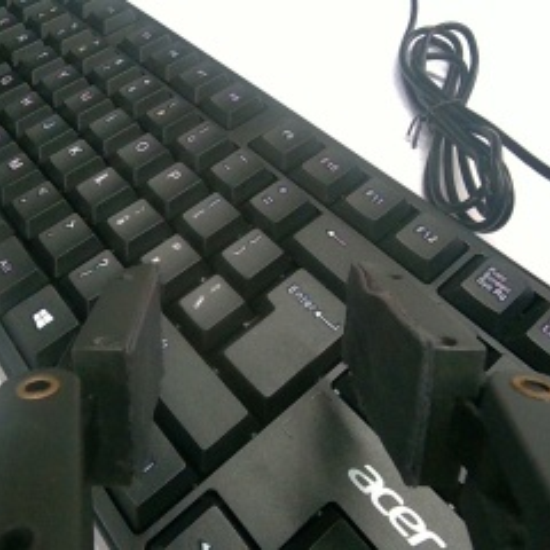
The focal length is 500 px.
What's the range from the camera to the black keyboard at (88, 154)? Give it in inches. ~6.7 inches.
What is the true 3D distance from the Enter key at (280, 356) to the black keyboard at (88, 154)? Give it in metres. ~0.097 metres.
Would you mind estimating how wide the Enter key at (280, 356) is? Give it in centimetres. ~2.0 centimetres.
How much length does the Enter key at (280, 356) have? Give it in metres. ~0.036 metres.
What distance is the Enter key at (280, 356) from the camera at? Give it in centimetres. ~12.5 centimetres.
